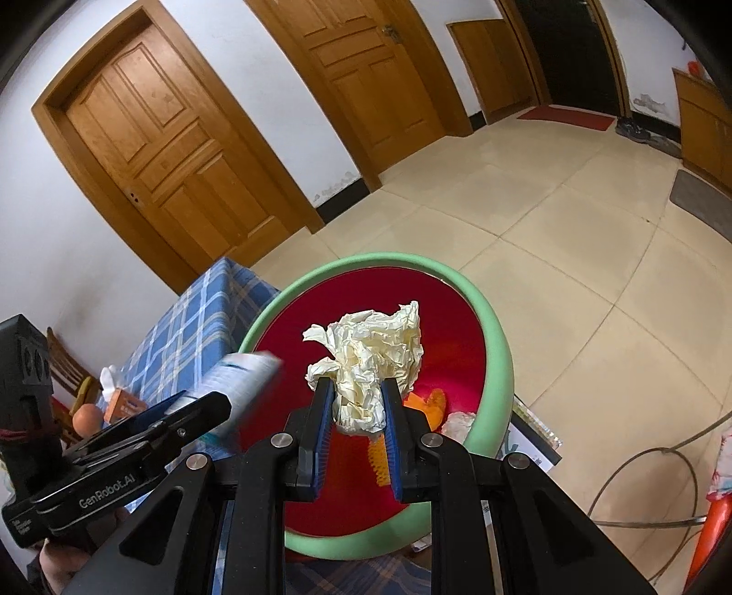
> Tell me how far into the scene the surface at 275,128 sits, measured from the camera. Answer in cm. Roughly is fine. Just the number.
122
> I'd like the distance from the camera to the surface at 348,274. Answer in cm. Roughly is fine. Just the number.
27
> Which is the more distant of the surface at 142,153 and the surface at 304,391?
surface at 142,153
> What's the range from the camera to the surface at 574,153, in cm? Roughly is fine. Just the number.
102
